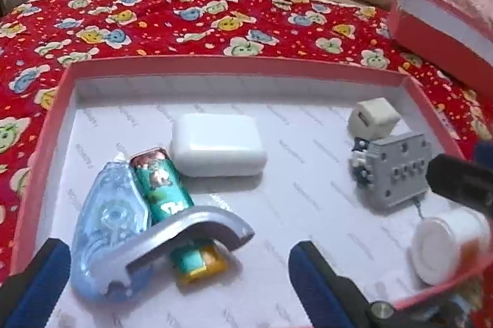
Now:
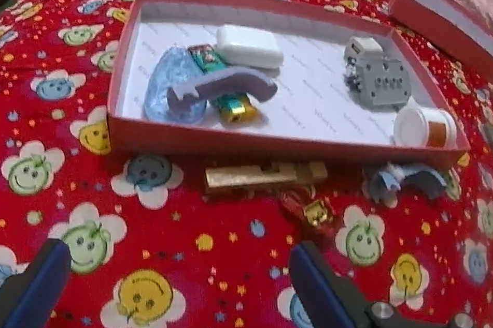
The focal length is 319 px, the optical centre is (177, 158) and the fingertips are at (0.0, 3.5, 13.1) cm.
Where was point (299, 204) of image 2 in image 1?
out of view
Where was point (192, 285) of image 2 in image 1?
out of view
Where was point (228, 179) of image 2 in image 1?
out of view
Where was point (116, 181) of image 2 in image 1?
out of view
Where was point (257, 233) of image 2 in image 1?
out of view
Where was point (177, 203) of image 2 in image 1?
out of view
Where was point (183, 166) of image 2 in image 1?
out of view
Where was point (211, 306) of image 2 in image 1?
out of view
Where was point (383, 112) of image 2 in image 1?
[399, 211]
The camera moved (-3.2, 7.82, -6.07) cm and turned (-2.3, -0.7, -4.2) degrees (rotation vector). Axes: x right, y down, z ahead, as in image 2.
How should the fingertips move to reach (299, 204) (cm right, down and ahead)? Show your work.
Same point in image 1: out of view, so can't triangulate
Estimated depth ≈ 17.3 cm
Right of the camera ≈ 7.0 cm
Down from the camera ≈ 2.7 cm
Offset = (right, down, depth) - fingertips = (7.0, 2.7, 17.3) - (0.0, 3.5, 13.1) = (7.0, -0.8, 4.2) cm
Between the fingers? no
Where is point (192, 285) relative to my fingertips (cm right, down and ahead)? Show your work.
Same point in image 1: out of view, so can't triangulate
Estimated depth ≈ 14.9 cm
Right of the camera ≈ 0.7 cm
Down from the camera ≈ 6.4 cm
Offset = (right, down, depth) - fingertips = (0.7, 6.4, 14.9) - (0.0, 3.5, 13.1) = (0.7, 2.9, 1.8) cm
Between the fingers? no
